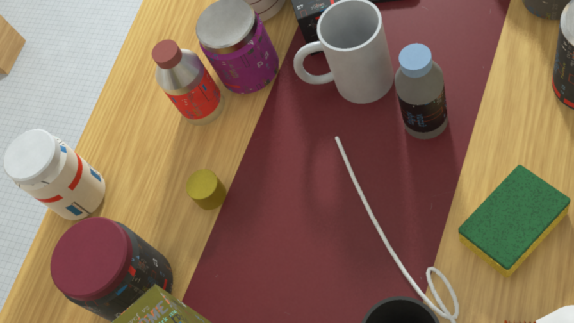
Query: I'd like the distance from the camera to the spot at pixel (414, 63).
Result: 628 millimeters.
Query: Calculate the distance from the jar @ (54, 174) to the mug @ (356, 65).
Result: 338 millimeters.
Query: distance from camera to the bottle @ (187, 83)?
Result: 738 millimeters.
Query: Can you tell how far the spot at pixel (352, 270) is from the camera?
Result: 679 millimeters.
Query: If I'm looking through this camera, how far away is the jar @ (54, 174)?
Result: 714 millimeters.
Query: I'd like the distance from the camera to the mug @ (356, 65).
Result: 697 millimeters.
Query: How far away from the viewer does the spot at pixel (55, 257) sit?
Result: 651 millimeters.
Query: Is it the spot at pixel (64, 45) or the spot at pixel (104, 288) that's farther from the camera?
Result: The spot at pixel (64, 45).
